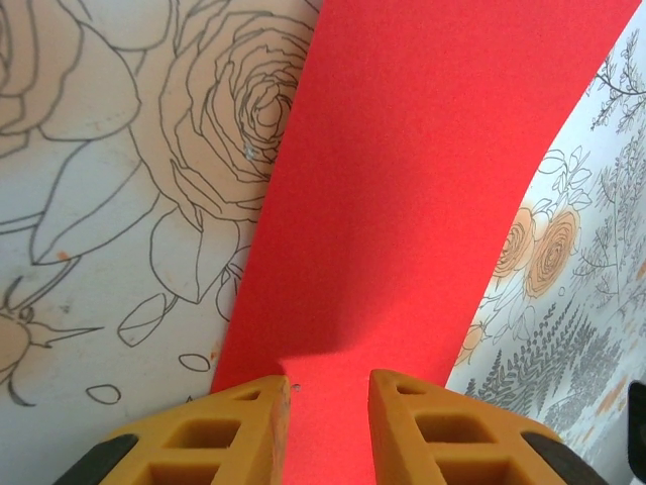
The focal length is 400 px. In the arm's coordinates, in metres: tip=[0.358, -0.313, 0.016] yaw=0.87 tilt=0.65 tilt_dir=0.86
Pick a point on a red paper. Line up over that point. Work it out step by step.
Red paper: at (431, 106)
Going straight down, the gripper lands at: (312, 377)
Gap right in the image ≈ 0.035 m
Gap up in the image ≈ 0.059 m
Image right, in the arm's axes = (cos(yaw), sin(yaw)) = (cos(0.87), sin(0.87)) = (0.645, 0.764)
Image up, in the arm's axes = (-sin(yaw), cos(yaw)) = (-0.764, 0.645)
Move = gap right × image right + gap up × image up = 0.035 × (0.645, 0.764) + 0.059 × (-0.764, 0.645) = (-0.023, 0.065) m
Target = tip + move = (0.358, -0.313) + (-0.023, 0.065) = (0.335, -0.248) m
Distance to move = √((-0.023)² + 0.065²) = 0.069 m
Lined up to begin with (within 0.02 m)? 0.069 ≥ 0.02, so no
